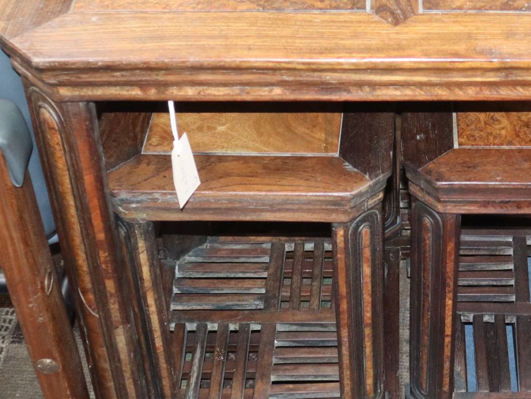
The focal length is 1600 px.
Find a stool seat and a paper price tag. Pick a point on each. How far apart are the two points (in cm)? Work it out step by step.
Stool seat: at (245, 187), depth ≈ 198.8 cm
Paper price tag: at (182, 163), depth ≈ 195.9 cm
Difference across the image ≈ 8.1 cm
Depth difference = 198.8 - 195.9 = 2.9 cm
Total distance = √(difference across the image² + depth difference²) = √(8.1² + 2.9²) = 8.6 cm
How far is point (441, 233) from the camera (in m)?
2.060
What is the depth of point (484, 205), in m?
2.026
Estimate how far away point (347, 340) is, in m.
2.139
